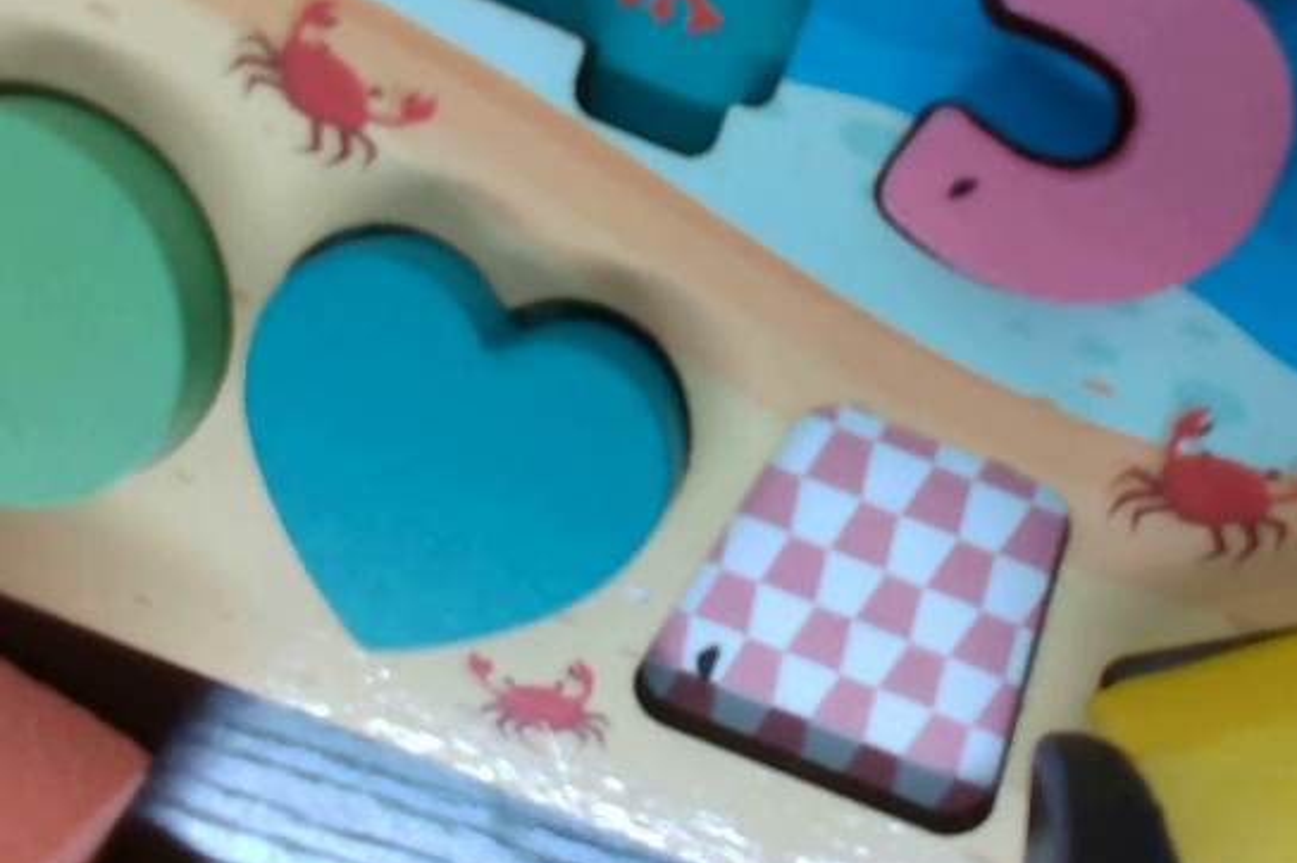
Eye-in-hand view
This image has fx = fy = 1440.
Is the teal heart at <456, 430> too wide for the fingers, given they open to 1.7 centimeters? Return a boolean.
True

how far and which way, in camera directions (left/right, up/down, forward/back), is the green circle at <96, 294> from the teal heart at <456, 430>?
2.3 centimeters to the left, 0.9 centimeters up and 0.0 centimeters forward

